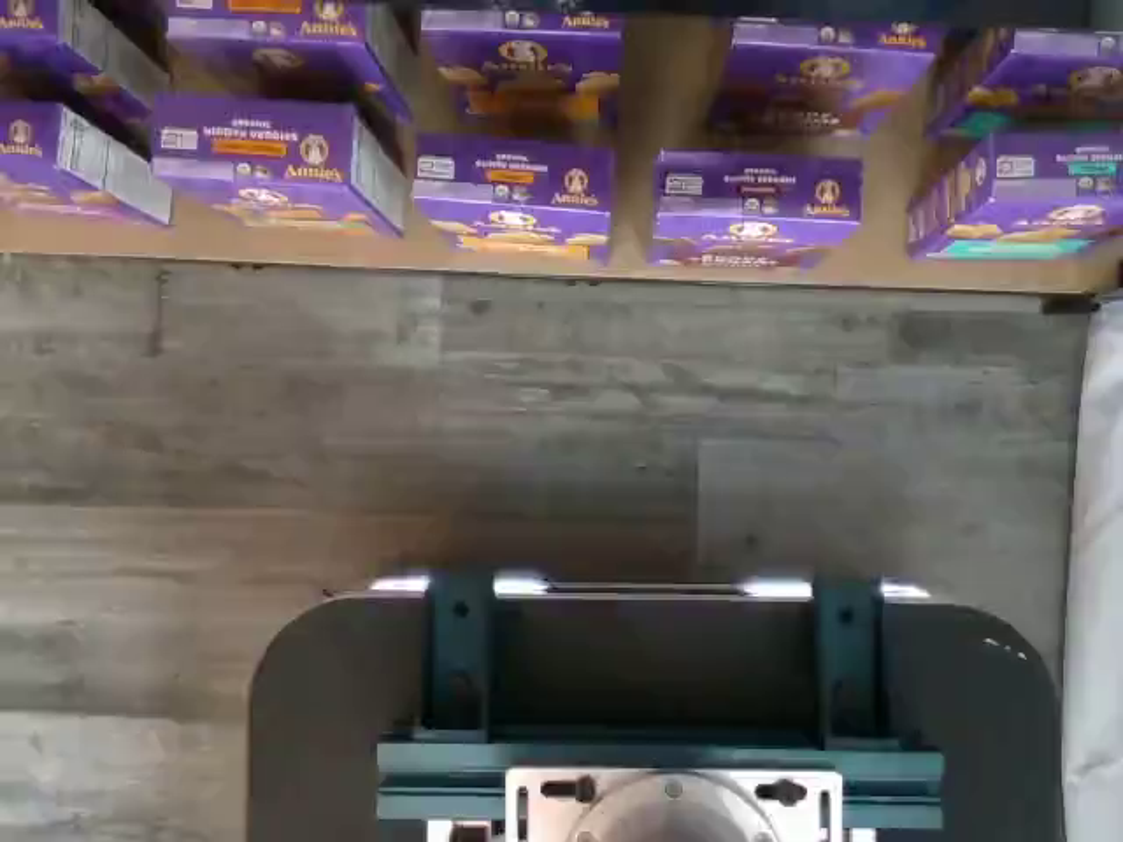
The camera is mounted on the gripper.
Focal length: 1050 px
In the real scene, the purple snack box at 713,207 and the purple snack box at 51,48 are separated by 49 centimeters, point to point.
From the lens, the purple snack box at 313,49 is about 75 centimeters away.
